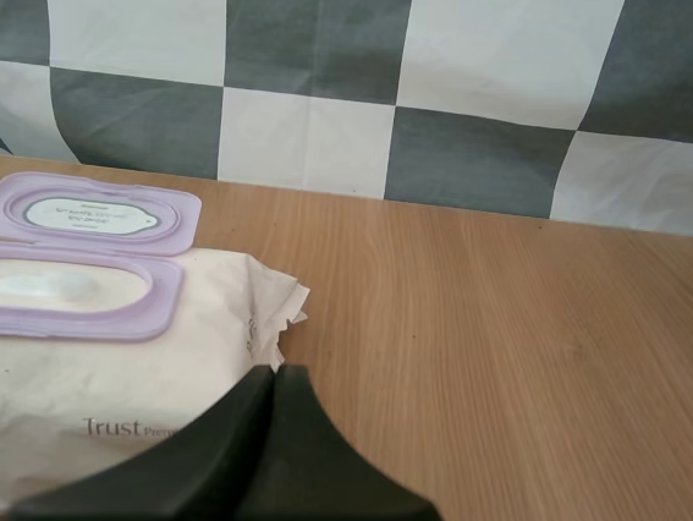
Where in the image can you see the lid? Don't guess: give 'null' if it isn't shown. column 92, row 213
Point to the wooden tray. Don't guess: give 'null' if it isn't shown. null
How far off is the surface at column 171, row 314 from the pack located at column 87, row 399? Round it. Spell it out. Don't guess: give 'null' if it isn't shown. five centimetres
